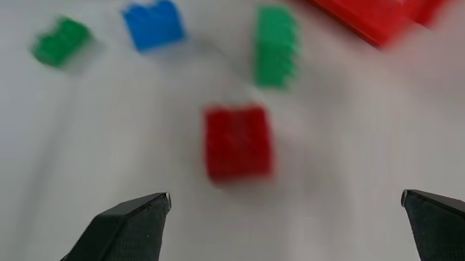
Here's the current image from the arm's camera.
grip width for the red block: 3.4 cm
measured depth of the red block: 17.6 cm
